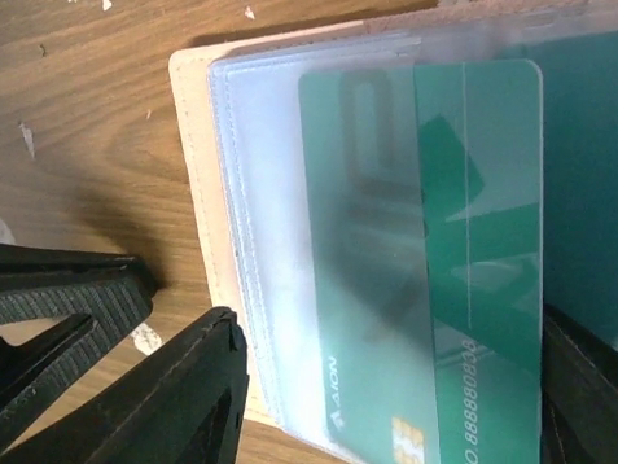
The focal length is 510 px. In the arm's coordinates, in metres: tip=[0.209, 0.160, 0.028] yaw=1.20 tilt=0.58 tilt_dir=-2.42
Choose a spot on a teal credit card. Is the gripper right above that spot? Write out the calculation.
Teal credit card: at (477, 276)
Going straight down, the gripper lands at: (389, 328)
Error right in the picture ~ 0.018 m
Error up in the picture ~ 0.015 m
Picture right, in the arm's axes = (cos(yaw), sin(yaw)) = (cos(1.20), sin(1.20)) = (0.362, 0.932)
Picture up, in the arm's axes = (-sin(yaw), cos(yaw)) = (-0.932, 0.362)
Move = error right * picture right + error up * picture up = 0.018 * (0.362, 0.932) + 0.015 * (-0.932, 0.362) = (-0.007, 0.022) m
New position = tip + move = (0.209, 0.160) + (-0.007, 0.022) = (0.202, 0.182) m
Length of the move = sqrt((-0.007)**2 + 0.022**2) = 0.023 m
Lined up (within 0.02 m)? 0.023 >= 0.02, so no
